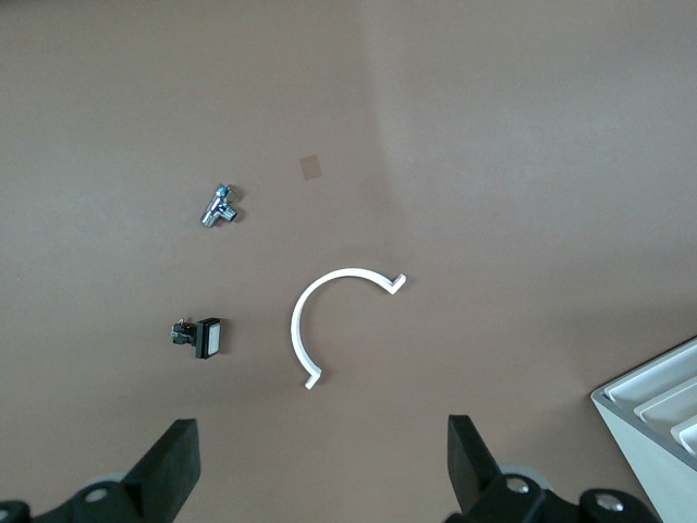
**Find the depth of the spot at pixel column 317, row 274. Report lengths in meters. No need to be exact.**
0.58 meters

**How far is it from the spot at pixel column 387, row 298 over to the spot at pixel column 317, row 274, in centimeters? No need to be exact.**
10 centimeters

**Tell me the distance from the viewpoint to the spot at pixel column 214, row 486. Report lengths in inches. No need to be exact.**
24 inches

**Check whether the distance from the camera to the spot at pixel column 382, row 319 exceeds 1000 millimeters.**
no

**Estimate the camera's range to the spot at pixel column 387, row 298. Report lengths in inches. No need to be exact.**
23 inches

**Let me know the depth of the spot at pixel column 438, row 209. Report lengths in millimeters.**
562 millimeters

